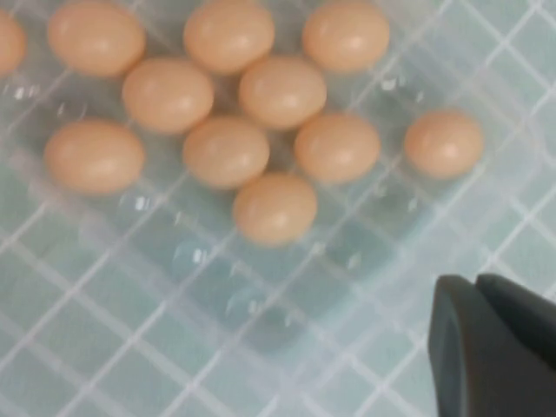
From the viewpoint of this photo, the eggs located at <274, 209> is 29.5cm away.
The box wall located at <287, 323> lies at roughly 33.6cm from the camera.
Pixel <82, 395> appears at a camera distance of 31.9cm.
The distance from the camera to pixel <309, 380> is 33.7cm.
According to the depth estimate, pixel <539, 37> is 36.7cm from the camera.
